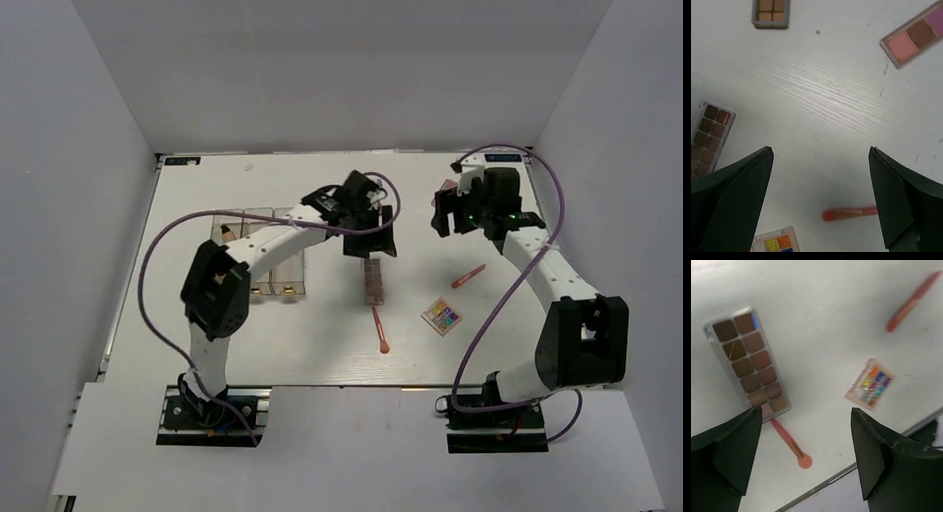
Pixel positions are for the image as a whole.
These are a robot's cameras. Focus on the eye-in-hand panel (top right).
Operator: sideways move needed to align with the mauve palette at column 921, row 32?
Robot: right 133 mm
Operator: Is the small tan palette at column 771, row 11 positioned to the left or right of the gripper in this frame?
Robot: left
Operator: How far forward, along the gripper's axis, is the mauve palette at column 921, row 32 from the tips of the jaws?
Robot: 203 mm
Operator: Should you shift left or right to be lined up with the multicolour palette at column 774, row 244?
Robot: left
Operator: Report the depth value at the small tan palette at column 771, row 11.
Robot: 298 mm
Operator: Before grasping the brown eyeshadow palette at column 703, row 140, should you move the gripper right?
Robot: nope
